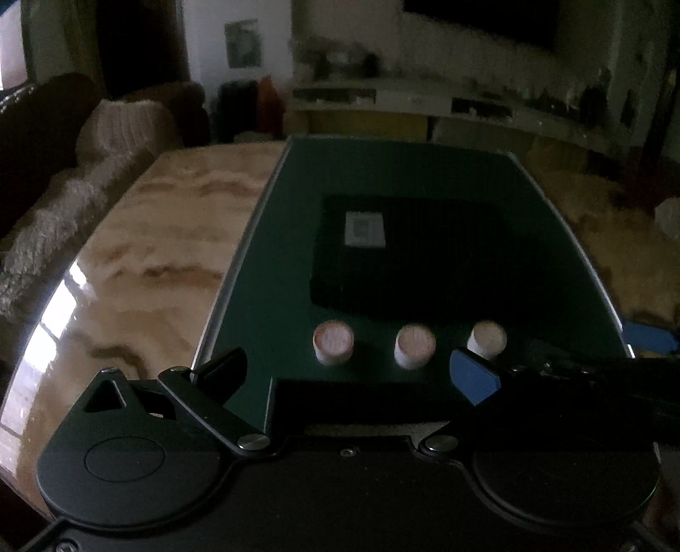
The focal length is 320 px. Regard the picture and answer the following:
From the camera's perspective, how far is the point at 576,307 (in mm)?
364

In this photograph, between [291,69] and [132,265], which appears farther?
[291,69]

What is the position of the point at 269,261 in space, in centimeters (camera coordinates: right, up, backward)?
(-10.3, 1.7, -41.5)

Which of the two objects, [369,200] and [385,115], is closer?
[369,200]

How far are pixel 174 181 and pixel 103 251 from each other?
0.234 meters

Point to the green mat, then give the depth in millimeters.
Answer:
(272, 263), 412 millimeters

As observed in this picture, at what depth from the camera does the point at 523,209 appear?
1.715 feet

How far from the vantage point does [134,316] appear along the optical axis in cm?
35.6

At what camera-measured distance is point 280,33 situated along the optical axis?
4.996 ft

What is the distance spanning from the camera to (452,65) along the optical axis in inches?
64.65

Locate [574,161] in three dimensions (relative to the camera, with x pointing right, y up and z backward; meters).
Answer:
(1.625, 0.802, -1.743)

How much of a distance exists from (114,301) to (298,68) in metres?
1.751

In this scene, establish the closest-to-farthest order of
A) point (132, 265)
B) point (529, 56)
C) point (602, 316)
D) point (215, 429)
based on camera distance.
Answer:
point (215, 429) < point (602, 316) < point (132, 265) < point (529, 56)

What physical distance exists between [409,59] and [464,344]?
196.6 centimetres

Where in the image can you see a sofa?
(63, 169)

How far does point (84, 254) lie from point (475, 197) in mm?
740

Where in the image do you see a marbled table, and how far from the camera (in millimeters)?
[148,237], 471 millimeters

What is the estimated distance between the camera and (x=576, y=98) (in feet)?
5.267

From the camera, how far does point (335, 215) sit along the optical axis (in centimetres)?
40.5

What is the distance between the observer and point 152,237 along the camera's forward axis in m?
0.471
